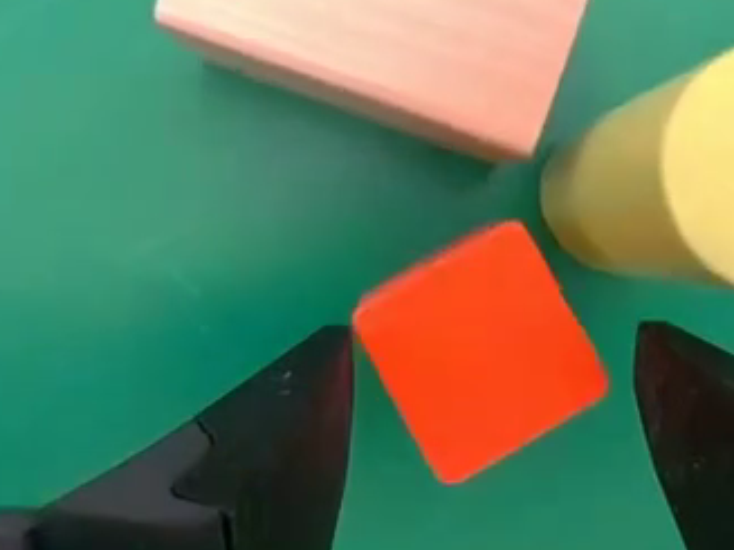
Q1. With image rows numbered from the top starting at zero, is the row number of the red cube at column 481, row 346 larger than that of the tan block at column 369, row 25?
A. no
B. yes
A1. B

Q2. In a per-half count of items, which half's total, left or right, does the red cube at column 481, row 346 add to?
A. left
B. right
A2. B

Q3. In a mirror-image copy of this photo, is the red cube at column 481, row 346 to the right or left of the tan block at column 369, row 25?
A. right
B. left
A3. B

